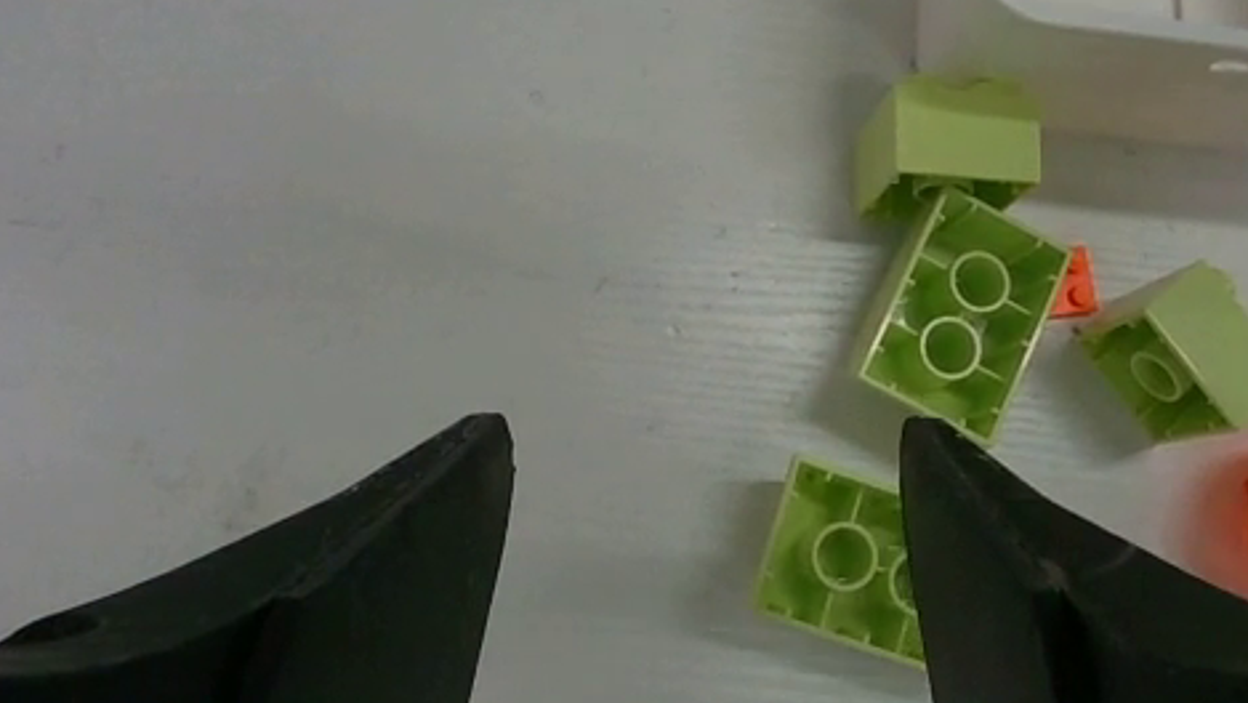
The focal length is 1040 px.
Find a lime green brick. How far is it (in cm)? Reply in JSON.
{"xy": [834, 576], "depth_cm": 20.2}
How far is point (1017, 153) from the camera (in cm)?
21.5
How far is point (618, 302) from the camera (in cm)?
22.6
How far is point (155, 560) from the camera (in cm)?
20.0
